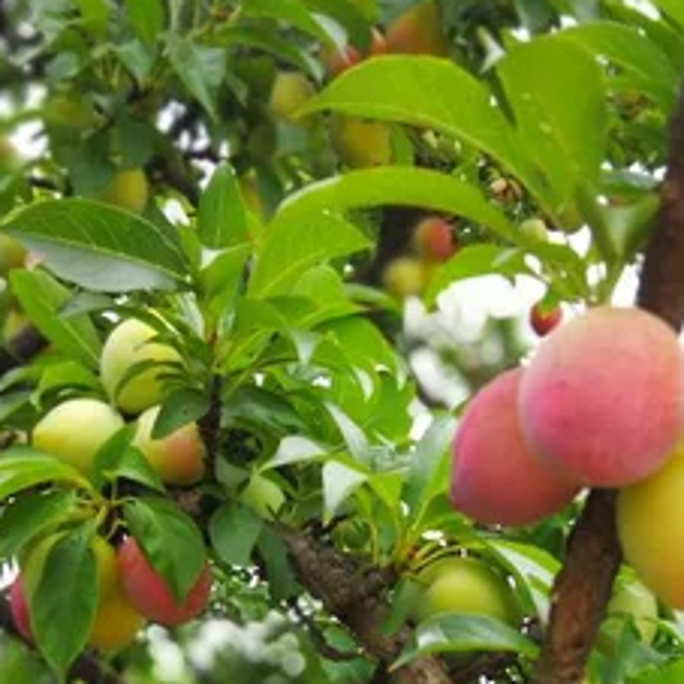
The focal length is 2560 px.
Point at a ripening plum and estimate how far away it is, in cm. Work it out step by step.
Location: (607, 396)
Edge pixels: (561, 474), (652, 317)
Apparent size = sqrt((652 - 561)**2 + (474 - 317)**2) = 181 px
Physical size ~ 4.0 cm
Depth = focal length * physical size / apparent size = 2560 * 4.0 / 181 = 56.6 cm
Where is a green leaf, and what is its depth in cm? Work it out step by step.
Location: (396, 194)
Edge pixels: (290, 194), (498, 206)
Apparent size = sqrt((498 - 290)**2 + (206 - 194)**2) = 208 px
Physical size ~ 5.0 cm
Depth = focal length * physical size / apparent size = 2560 * 5.0 / 208 = 61.5 cm
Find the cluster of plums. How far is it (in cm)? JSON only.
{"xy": [622, 447], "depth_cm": 56.4}
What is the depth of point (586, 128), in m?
0.589
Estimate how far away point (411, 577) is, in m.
0.691
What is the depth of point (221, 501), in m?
0.693
